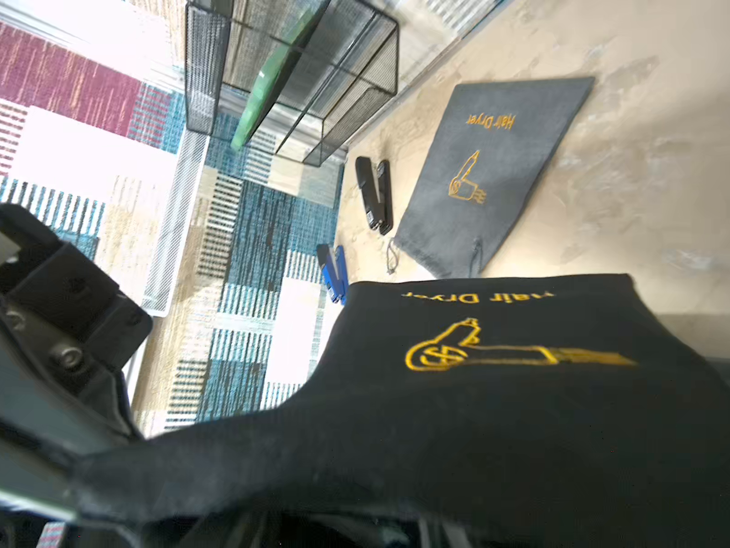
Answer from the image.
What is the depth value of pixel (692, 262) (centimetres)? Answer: Approximately 23.7 centimetres
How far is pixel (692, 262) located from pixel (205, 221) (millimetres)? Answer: Approximately 805 millimetres
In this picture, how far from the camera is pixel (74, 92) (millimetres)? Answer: Approximately 606 millimetres
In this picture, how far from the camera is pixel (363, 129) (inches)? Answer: Approximately 30.1 inches
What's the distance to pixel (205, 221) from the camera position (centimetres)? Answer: Approximately 72.8 centimetres
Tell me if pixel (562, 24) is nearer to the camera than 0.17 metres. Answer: Nope
